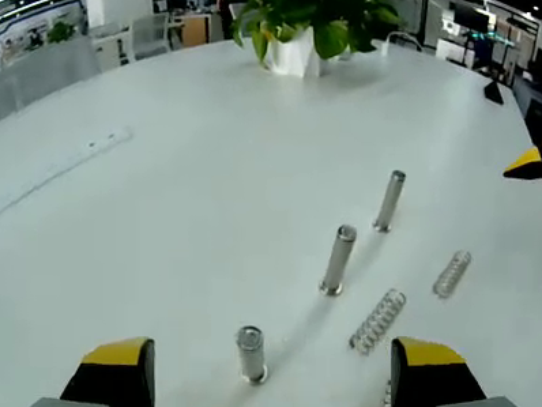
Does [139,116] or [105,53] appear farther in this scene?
[105,53]

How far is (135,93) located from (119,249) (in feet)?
1.549

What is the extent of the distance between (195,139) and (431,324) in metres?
0.340

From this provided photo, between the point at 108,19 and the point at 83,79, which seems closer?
the point at 83,79

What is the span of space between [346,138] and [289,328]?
0.286 m

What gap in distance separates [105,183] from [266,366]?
0.872ft

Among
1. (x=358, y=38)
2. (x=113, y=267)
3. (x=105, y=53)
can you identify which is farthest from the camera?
(x=105, y=53)

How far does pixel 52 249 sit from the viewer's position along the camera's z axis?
8.42 inches

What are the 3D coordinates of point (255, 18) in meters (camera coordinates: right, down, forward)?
(-0.034, -0.423, 0.560)

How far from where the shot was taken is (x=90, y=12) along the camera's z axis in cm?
327.5

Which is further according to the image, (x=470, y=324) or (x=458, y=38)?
(x=458, y=38)

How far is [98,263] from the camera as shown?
0.208 m

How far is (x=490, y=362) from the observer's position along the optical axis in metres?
0.140

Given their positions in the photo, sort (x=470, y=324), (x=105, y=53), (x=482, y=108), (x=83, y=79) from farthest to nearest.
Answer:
(x=105, y=53) > (x=83, y=79) > (x=482, y=108) > (x=470, y=324)

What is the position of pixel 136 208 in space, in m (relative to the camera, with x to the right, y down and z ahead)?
(-0.131, 0.004, 0.261)

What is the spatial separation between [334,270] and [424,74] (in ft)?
3.135

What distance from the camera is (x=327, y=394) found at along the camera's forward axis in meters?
0.140

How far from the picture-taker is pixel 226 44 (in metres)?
1.054

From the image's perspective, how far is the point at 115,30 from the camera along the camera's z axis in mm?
2507

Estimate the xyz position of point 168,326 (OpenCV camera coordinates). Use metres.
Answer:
(-0.069, 0.081, 0.171)

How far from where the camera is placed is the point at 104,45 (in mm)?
2114

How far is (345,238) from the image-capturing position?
6.29 inches

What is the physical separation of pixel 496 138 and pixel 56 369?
746mm
